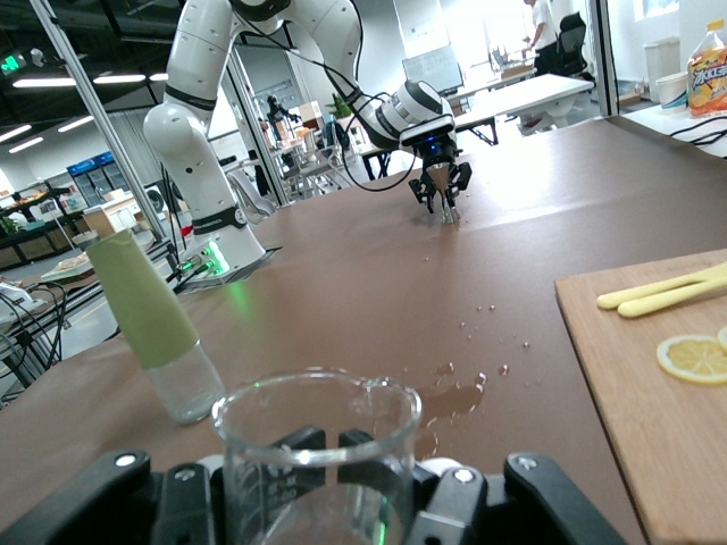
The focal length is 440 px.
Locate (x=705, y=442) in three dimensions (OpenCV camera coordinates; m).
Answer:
(0.217, 0.108, 0.279)

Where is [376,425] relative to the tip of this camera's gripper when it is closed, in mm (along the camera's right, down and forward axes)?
(14, -12, -24)

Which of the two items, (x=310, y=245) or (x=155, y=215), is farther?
(x=155, y=215)

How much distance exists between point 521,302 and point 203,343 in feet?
1.659

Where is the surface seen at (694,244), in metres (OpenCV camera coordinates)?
(0.397, -0.036, 0.527)

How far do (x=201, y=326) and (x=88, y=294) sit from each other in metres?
1.002

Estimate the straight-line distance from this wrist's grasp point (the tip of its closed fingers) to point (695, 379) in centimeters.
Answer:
29.9

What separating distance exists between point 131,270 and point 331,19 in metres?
0.707

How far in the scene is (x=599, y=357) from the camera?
1.245 ft

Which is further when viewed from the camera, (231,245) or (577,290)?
(231,245)

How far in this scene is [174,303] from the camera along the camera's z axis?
1.652 feet

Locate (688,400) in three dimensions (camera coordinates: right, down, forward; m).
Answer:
(0.230, 0.090, 0.311)

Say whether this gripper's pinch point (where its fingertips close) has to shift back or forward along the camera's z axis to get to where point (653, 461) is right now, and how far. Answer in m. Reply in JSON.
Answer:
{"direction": "forward", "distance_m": 0.115}

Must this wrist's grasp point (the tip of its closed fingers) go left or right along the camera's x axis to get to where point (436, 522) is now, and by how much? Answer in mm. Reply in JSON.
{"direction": "right", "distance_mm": 25}

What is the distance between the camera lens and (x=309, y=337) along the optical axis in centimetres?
63.2

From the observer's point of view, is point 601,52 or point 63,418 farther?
point 601,52

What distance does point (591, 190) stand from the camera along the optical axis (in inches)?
31.96

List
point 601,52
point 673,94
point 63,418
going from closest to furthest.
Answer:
point 63,418 < point 673,94 < point 601,52

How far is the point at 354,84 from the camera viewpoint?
38.83 inches

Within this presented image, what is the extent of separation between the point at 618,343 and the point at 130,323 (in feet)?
1.619

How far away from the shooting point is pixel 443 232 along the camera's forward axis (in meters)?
0.861

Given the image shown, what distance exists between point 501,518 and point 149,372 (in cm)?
49.5

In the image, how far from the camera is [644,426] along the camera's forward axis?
11.95 inches

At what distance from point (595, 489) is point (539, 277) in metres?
0.326

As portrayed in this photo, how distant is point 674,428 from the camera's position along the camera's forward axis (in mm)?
294

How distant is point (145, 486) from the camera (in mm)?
105

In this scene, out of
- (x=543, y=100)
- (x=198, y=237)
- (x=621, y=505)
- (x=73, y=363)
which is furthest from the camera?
(x=543, y=100)
